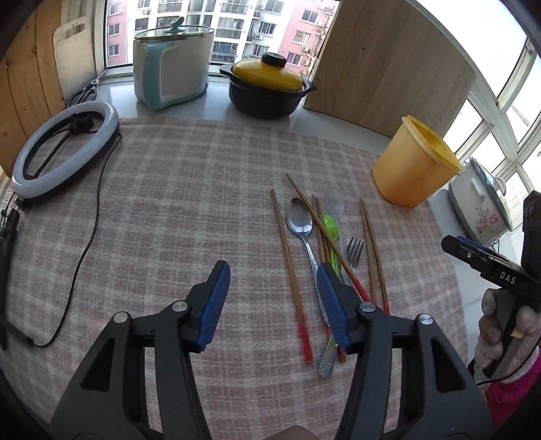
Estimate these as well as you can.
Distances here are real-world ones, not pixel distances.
<question>How far is the spot at (277, 87) away from the spot at (351, 378)?</question>
<answer>About 17.8 in</answer>
<question>Depth ordering question: the spot at (288, 96) in front of the spot at (351, 378) relative to the camera?</question>
<answer>Nope</answer>
<question>How far does the spot at (326, 58) lie from the point of view of this shot?</question>
<answer>About 14.3 in</answer>
<question>Which one is more distant from the lens: the spot at (178, 229) or the spot at (132, 277)?</question>
<answer>The spot at (178, 229)</answer>
<question>How far off is the spot at (129, 345) from whoever took this picture?</question>
<answer>About 2.0 in</answer>
<question>The spot at (277, 87) is how far from the camera?</question>
<answer>About 12.8 in</answer>
<question>How far is the spot at (326, 58) to the spot at (178, 229)?</question>
<answer>About 18.0 in</answer>
